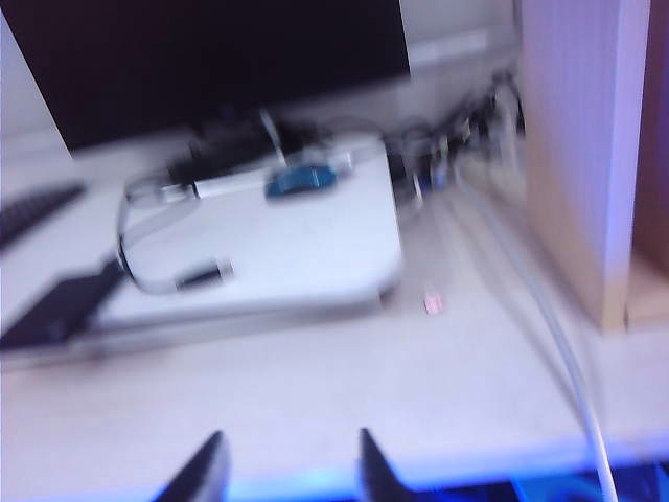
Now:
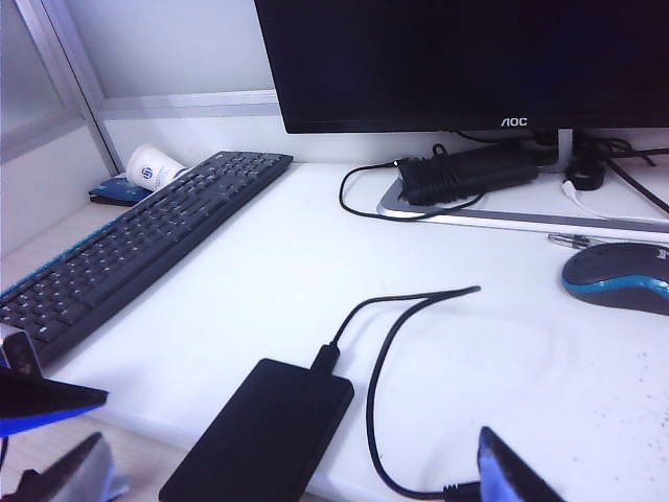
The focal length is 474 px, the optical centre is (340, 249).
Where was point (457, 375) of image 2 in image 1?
[312, 219]
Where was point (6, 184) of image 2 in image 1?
out of view
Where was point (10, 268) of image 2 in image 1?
out of view
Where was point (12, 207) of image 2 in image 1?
out of view
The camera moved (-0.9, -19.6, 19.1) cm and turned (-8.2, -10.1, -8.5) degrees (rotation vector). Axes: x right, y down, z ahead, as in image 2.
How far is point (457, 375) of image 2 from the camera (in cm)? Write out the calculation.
In image 1: (312, 219)
Lens distortion: small
Corrected for the turn = (312, 219) rotated by (8.2, 10.1, 8.5) degrees = (406, 152)
Disparity in y = 152 − 375 = -223 px
Pixels from centre = 152 − 249 = -97 px
Depth = (focal length × move down − pixels from centre × move ahead) / disparity = (474 × (-19.6) − (-97) × 19.1) / (-223) = (-9290.4 − (-1852.7)) / (-223) = -7437.7 / (-223) = 33.4 cm
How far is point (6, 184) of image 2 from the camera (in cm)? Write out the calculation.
In image 1: out of view, so can't triangulate
Depth ≈ 75.9 cm
